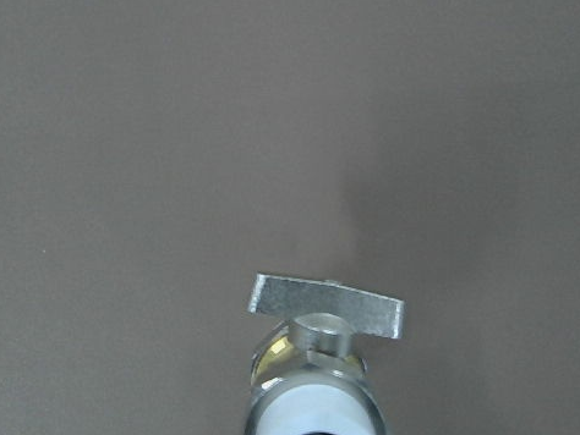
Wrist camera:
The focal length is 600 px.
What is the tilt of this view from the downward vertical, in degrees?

5

